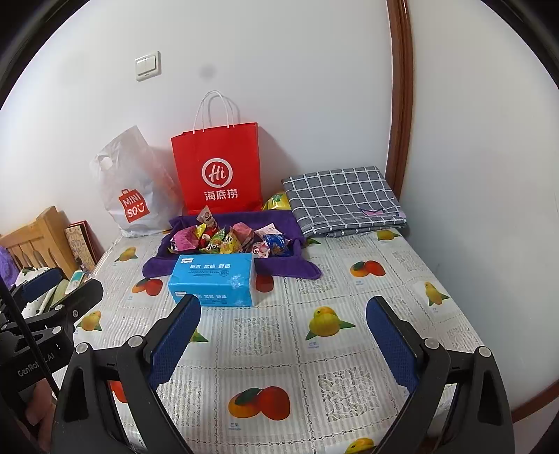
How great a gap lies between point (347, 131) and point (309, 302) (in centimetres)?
54.0

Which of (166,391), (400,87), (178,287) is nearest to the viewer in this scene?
(166,391)

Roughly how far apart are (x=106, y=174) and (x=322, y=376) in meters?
0.674

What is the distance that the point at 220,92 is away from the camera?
496 millimetres

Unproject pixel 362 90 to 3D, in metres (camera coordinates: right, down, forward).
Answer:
(0.249, -0.465, 0.533)

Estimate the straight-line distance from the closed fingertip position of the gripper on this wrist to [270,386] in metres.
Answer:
0.207

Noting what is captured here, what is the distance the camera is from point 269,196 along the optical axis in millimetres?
708

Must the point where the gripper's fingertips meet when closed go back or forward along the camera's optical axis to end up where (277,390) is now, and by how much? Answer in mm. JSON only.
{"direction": "forward", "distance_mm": 112}

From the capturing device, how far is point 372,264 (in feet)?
1.476

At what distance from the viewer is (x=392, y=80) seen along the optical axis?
0.506 metres

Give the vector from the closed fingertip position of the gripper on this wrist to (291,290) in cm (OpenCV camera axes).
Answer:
(1.4, 6.3, 27.4)

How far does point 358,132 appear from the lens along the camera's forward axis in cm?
61.6

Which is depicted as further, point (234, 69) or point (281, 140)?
point (281, 140)

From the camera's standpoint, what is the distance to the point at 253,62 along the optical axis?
455 millimetres

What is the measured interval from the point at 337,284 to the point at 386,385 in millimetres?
219

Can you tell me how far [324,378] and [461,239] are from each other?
1.621 feet

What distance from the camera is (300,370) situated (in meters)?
0.267

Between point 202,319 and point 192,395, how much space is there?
145 millimetres

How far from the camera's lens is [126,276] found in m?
0.426

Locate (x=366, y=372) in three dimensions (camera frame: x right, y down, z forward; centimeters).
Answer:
(12.0, 19.6, 25.4)

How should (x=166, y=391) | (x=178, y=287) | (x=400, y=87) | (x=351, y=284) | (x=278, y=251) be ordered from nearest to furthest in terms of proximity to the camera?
(x=166, y=391) < (x=178, y=287) < (x=351, y=284) < (x=278, y=251) < (x=400, y=87)

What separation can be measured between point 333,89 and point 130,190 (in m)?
0.658

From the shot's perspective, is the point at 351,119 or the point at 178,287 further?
the point at 351,119

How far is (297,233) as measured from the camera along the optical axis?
501mm

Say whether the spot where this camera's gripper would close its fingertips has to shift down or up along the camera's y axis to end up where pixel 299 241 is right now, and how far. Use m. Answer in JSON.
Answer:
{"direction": "up", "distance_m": 0.028}

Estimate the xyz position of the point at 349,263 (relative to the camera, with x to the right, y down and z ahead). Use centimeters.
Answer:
(14.5, 5.6, 45.9)

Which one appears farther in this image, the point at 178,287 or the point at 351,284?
the point at 351,284
